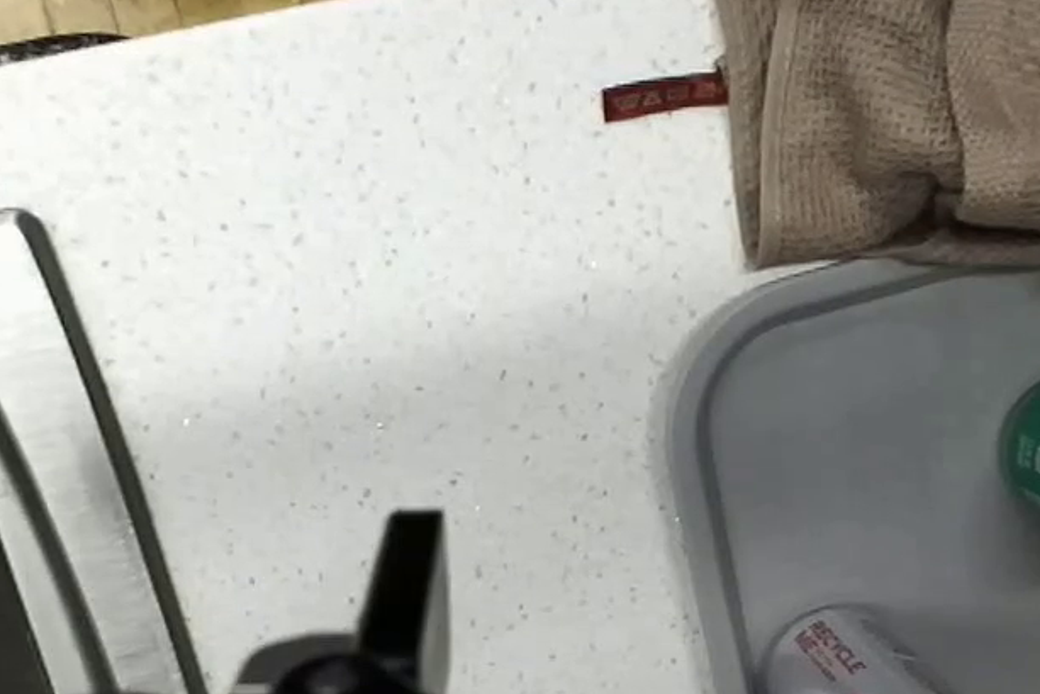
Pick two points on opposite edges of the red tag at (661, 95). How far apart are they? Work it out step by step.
Real size ≈ 4.5 cm
Opposite edges: (602, 106), (725, 85)
Size in the image = √((725 − 602)² + (106 − 85)²) = 125 px
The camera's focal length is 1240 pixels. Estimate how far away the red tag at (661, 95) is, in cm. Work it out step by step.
Depth = focal length × real size ÷ size in the image = 1240 × 4.5 ÷ 125 = 44.6 cm
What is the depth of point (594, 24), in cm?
42.3
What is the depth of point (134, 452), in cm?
42.5
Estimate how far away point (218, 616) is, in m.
0.45
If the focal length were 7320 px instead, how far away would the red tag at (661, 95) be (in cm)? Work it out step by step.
Depth = focal length × real size ÷ size in the image = 7320 × 4.5 ÷ 125 = 263.5 cm
